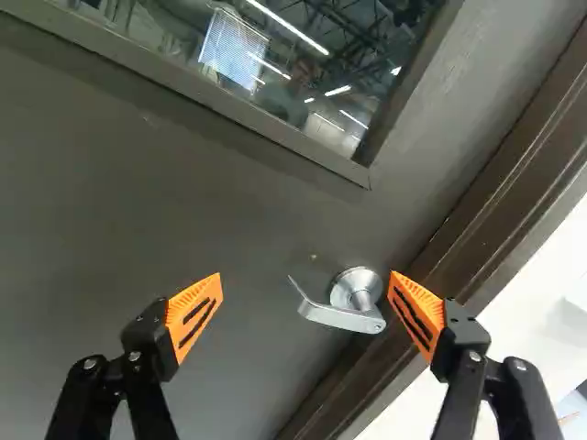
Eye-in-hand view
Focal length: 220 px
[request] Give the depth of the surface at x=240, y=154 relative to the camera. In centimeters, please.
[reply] 22.7 cm.
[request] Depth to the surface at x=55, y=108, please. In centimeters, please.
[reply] 17.8 cm.
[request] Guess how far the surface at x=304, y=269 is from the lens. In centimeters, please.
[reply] 30.7 cm.
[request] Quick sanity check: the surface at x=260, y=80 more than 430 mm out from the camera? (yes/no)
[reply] No.
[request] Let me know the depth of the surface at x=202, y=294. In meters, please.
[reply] 0.155 m.
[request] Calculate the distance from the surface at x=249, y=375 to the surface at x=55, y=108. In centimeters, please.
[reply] 42.5 cm.
